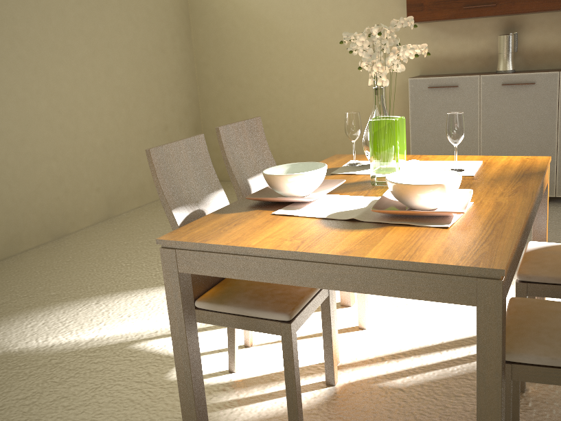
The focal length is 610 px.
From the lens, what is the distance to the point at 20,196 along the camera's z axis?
4.53m

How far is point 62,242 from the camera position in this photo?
4748mm

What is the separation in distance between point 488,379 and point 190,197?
1.22 m

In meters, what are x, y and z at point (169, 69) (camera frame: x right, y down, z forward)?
(-1.08, -1.37, 5.96)

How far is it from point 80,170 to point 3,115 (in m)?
0.81

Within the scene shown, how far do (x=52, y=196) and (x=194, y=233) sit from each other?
3.31 metres

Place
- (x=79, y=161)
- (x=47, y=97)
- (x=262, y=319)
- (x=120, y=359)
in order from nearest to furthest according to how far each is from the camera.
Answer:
1. (x=262, y=319)
2. (x=120, y=359)
3. (x=47, y=97)
4. (x=79, y=161)

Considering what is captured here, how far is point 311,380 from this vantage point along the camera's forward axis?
2.49 metres

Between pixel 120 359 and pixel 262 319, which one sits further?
pixel 120 359

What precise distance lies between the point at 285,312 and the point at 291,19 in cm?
426

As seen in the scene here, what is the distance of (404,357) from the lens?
8.53 feet

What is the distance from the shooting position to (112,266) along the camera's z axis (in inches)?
161

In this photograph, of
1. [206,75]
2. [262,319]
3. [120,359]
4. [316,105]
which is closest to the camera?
[262,319]

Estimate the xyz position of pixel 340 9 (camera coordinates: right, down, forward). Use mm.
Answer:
(546, -1811, 5458)

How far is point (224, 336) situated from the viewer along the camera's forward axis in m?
2.94

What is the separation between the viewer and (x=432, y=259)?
4.82 ft

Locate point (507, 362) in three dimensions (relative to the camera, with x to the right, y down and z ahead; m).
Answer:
(0.62, 0.42, 1.65)

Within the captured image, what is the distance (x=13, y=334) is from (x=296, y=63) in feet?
12.0

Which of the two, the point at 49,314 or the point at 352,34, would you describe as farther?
the point at 49,314

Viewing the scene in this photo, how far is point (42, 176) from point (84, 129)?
0.56 metres

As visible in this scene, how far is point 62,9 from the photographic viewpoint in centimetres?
478

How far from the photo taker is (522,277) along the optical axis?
7.09ft
